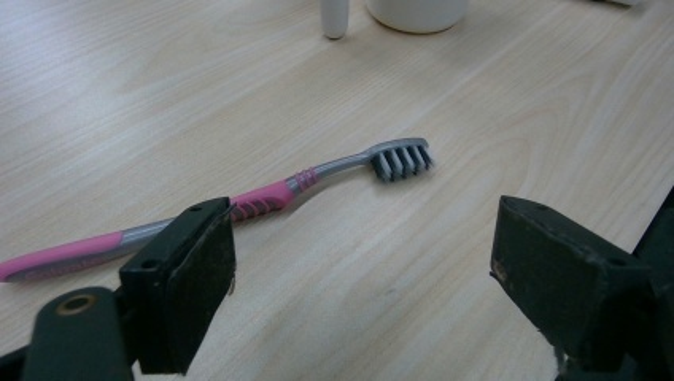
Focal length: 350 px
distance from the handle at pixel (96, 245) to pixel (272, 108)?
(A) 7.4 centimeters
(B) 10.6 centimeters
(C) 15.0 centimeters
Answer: B
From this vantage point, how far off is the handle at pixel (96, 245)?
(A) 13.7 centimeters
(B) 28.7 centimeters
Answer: A
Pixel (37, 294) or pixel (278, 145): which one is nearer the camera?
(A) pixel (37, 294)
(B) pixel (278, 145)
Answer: A
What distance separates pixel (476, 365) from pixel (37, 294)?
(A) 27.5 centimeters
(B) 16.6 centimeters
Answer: B
